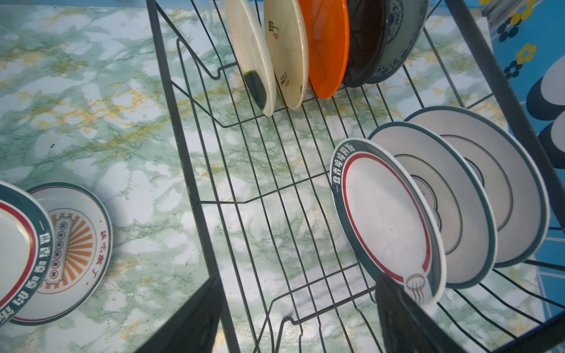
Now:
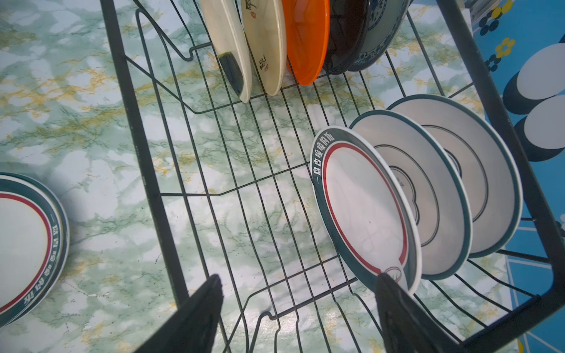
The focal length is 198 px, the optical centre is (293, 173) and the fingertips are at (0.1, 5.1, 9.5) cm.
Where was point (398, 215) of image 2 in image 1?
[420, 223]
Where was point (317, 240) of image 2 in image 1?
[337, 247]
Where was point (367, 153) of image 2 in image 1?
[387, 162]
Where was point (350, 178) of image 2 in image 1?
[371, 186]
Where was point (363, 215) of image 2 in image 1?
[383, 223]
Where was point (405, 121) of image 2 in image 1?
[423, 132]
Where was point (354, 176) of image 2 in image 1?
[374, 185]
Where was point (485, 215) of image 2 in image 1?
[511, 224]
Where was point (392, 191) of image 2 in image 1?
[414, 199]
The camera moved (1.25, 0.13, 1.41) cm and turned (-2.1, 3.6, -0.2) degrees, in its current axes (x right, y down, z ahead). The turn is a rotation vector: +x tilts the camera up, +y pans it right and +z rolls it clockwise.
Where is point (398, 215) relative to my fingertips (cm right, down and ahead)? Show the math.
Same point in image 1: (420, 223)
Lens distortion: small
Corrected for the turn = (420, 223) rotated by (2.1, -3.6, 0.2) degrees = (402, 214)
Shift in x = 402 − 398 = 4 px, too small to triangulate
Estimated depth ≈ 16.7 cm
Right of the camera ≈ 8.8 cm
Down from the camera ≈ 3.4 cm
From the fingertips = (right, down, depth) − fingertips = (8.8, 3.4, 16.7) − (0.1, 5.1, 9.5) = (8.7, -1.7, 7.2) cm
Would the fingertips close on that exact spot? no
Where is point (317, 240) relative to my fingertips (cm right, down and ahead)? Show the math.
Same point in image 1: (337, 247)
Lens distortion: small
Corrected for the turn = (337, 247) rotated by (2.1, -3.6, 0.2) degrees = (323, 238)
Shift in x = 323 − 317 = 6 px, too small to triangulate
Estimated depth ≈ 30.4 cm
Right of the camera ≈ 3.7 cm
Down from the camera ≈ 9.6 cm
From the fingertips = (right, down, depth) − fingertips = (3.7, 9.6, 30.4) − (0.1, 5.1, 9.5) = (3.6, 4.5, 20.9) cm
Would the fingertips close on that exact spot? no
